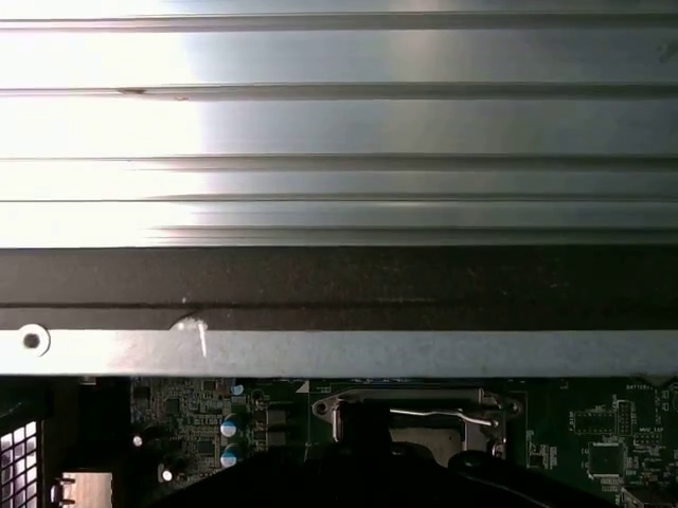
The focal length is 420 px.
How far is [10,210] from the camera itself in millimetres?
242

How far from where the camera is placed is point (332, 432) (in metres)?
0.21

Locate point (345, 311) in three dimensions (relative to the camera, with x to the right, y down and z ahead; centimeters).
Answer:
(0.1, 0.7, 5.9)

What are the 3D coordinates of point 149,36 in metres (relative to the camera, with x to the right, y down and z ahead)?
(-0.106, -0.125, 0.232)

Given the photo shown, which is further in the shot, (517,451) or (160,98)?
(160,98)

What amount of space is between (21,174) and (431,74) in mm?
242

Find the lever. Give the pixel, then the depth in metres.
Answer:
[477,421], 0.200 metres

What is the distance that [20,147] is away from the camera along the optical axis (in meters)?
0.24

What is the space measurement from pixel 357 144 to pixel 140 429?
18.8 centimetres

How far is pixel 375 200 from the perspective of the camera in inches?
9.40

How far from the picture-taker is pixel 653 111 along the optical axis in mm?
228

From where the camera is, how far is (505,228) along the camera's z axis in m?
0.24

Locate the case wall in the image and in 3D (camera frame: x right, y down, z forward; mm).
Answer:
(339, 287), at (0, 4, 58)

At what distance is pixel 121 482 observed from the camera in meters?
0.19

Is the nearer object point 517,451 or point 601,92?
point 517,451

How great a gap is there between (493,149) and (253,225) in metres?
0.14

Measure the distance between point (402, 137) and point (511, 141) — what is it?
0.200 ft

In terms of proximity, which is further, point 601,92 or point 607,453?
point 601,92

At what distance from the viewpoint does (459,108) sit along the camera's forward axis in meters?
0.23
